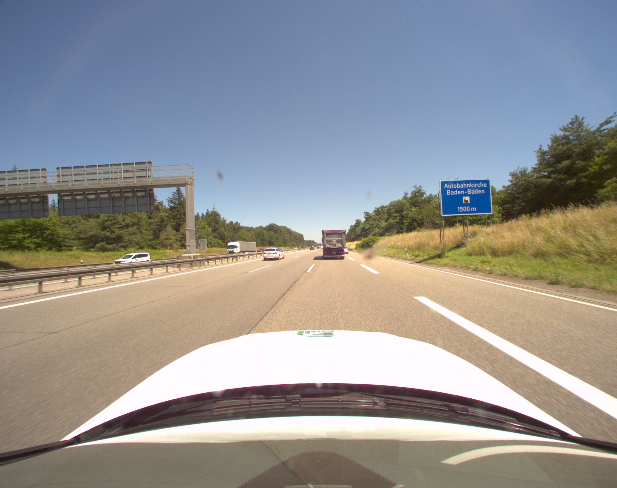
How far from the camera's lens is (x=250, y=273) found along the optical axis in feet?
46.1

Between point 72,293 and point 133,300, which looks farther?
point 72,293

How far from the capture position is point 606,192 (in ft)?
57.0

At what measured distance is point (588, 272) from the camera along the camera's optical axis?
7636 millimetres

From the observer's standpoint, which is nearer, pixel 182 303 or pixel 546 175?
pixel 182 303

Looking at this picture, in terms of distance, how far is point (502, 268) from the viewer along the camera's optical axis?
35.9ft

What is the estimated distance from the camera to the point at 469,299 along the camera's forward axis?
6.30 m

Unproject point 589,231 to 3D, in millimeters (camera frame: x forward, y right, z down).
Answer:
(9644, 11561, -479)

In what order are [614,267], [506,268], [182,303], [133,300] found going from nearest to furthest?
[182,303] < [133,300] < [614,267] < [506,268]

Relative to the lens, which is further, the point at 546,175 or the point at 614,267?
the point at 546,175

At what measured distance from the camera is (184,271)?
15.8 metres

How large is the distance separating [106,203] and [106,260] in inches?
759

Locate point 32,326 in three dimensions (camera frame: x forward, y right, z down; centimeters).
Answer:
(481, -585, 172)

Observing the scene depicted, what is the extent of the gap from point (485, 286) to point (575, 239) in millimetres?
5485

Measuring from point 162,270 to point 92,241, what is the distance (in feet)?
139

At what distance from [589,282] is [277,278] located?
36.7 ft

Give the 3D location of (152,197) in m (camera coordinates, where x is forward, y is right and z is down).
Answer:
(21.23, -14.70, -4.11)

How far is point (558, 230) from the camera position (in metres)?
11.0

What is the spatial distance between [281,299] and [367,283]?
3978mm

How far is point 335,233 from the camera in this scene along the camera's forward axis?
2461 centimetres

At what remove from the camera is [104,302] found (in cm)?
693

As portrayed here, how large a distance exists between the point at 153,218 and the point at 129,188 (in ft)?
186

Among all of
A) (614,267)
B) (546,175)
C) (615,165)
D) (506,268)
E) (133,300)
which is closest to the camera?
(133,300)
